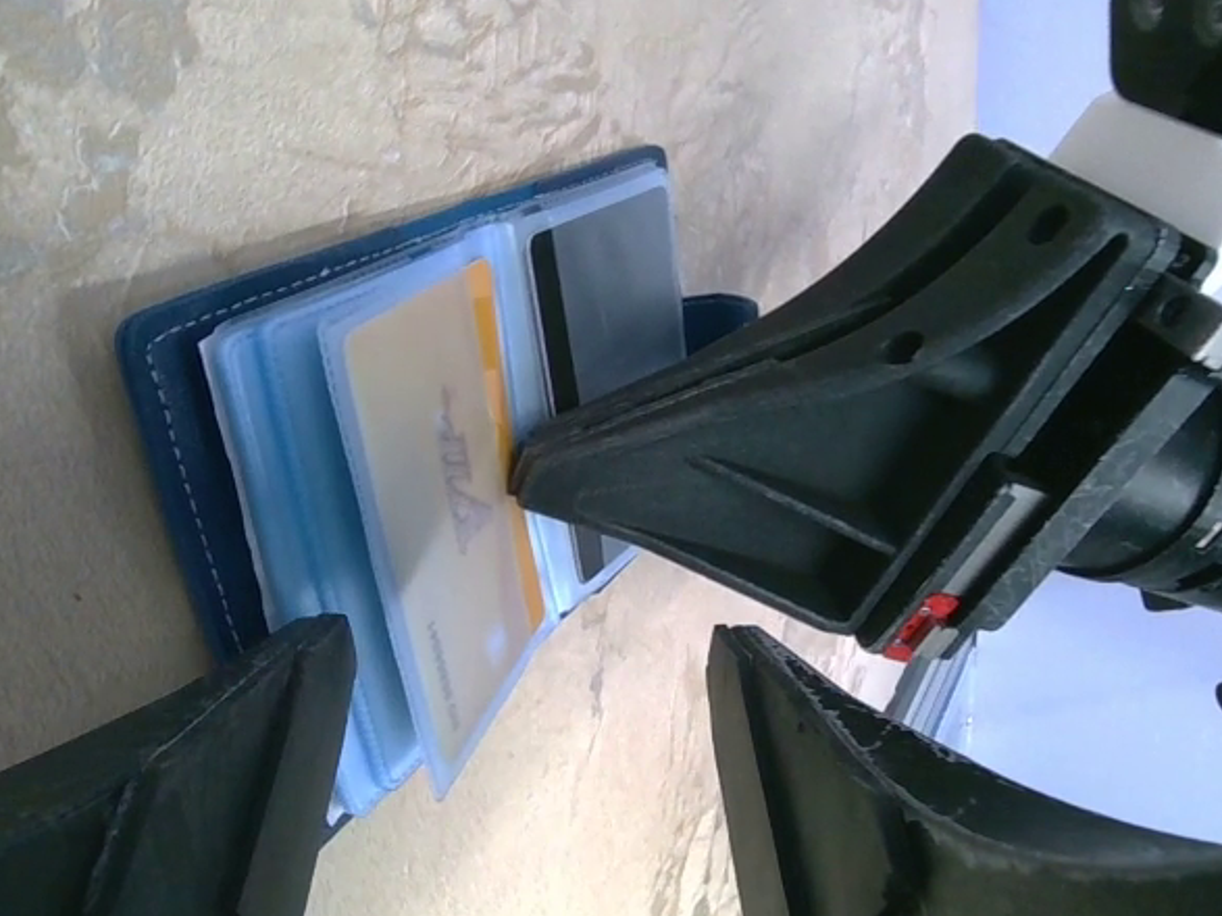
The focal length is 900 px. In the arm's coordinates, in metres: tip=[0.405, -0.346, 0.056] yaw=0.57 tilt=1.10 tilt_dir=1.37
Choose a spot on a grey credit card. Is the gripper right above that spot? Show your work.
Grey credit card: at (602, 257)
Spot straight below the gripper: (416, 613)
Error right in the picture ≈ 0.067 m
Error up in the picture ≈ 0.070 m
Picture right, in the arm's axes = (cos(yaw), sin(yaw)) = (cos(0.57), sin(0.57)) = (0.842, 0.540)
Picture up, in the arm's axes = (-sin(yaw), cos(yaw)) = (-0.540, 0.842)
Move = error right * picture right + error up * picture up = 0.067 * (0.842, 0.540) + 0.070 * (-0.540, 0.842) = (0.019, 0.095) m
Target = tip + move = (0.405, -0.346) + (0.019, 0.095) = (0.424, -0.251) m
Length of the move = sqrt(0.019^2 + 0.095^2) = 0.097 m
Lined up (within 0.02 m)? 0.097 >= 0.02, so no
